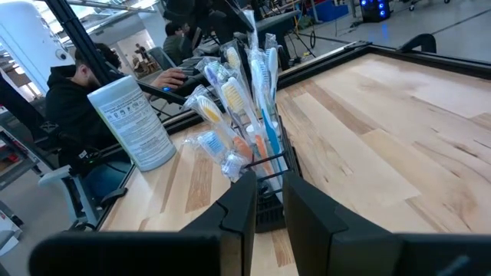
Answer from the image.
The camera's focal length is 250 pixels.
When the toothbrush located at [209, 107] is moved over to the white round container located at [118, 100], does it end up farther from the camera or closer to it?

farther

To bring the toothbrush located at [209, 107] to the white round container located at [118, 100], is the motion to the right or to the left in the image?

left

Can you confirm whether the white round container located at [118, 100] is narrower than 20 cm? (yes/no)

yes

